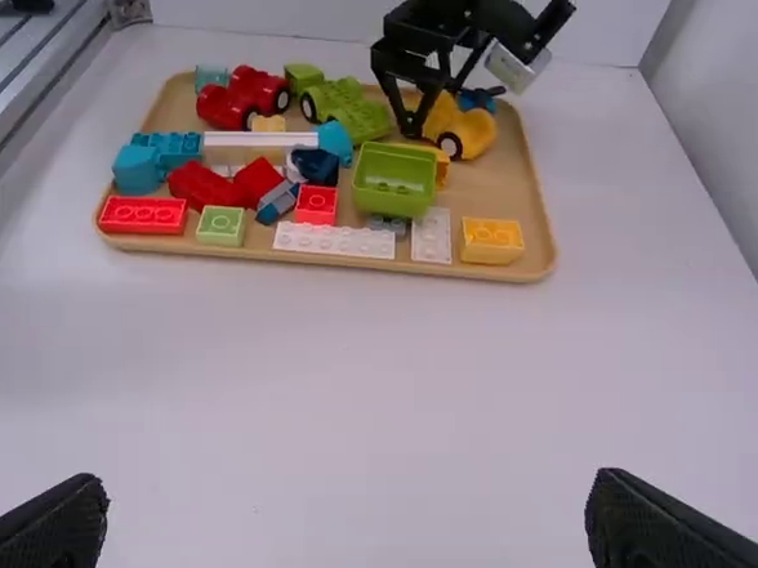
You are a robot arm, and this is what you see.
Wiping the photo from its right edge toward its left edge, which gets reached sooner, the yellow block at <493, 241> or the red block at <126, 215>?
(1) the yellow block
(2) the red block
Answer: 1
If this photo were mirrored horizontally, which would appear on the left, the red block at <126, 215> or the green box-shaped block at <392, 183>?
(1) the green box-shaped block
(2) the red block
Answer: 1
